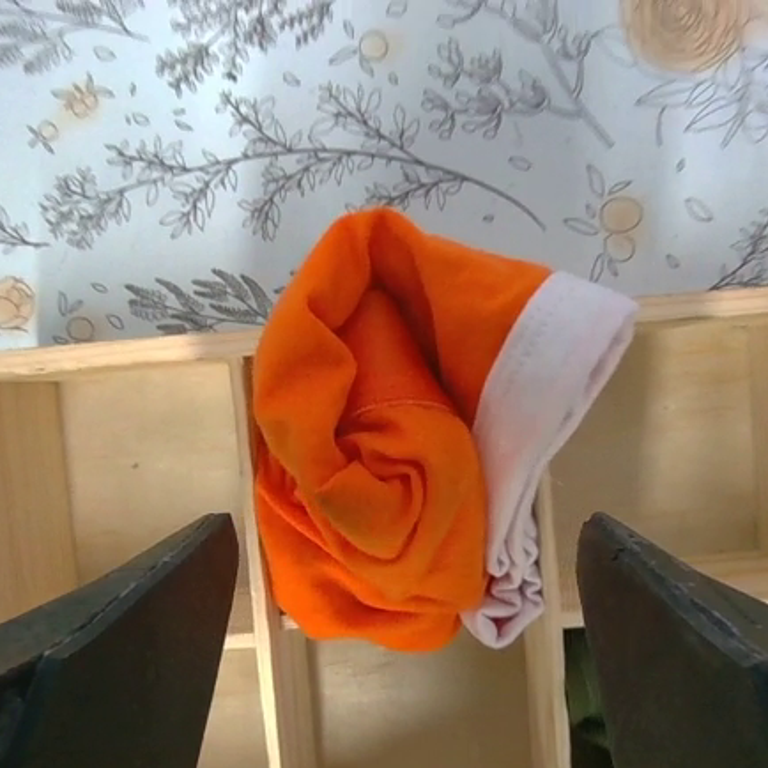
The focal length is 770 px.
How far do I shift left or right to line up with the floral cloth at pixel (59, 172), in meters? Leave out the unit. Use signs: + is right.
-0.112
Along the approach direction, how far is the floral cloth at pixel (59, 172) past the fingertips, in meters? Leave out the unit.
0.140
